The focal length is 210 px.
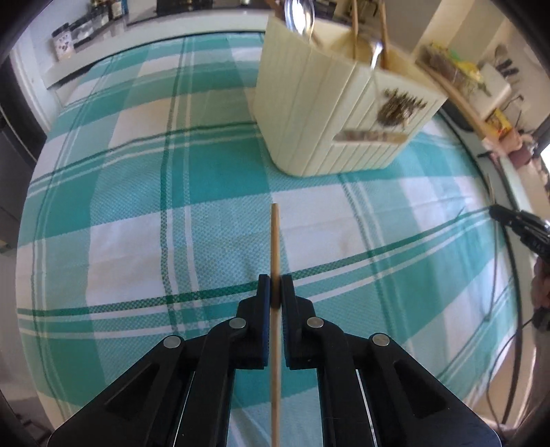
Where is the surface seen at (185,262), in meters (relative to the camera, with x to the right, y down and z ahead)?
(-0.069, 0.027, 0.154)

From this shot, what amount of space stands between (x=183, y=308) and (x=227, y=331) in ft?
0.30

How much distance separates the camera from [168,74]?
245 mm

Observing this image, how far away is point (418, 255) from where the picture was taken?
0.20 metres

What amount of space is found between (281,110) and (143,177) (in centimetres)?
14.1

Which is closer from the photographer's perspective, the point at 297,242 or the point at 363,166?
the point at 297,242

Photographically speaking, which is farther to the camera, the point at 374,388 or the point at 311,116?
the point at 311,116

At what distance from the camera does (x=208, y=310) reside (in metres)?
0.14

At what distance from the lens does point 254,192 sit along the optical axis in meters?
0.19

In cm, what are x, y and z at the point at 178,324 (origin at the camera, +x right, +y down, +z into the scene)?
(-7.1, 7.2, 13.6)

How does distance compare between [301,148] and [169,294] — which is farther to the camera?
[301,148]

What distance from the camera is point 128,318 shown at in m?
0.13

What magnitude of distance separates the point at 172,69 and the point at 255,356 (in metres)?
0.40

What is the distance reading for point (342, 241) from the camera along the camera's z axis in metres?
0.19

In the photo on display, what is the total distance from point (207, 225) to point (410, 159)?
292 mm

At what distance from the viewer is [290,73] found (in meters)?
0.13

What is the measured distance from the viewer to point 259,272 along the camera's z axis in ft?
0.53
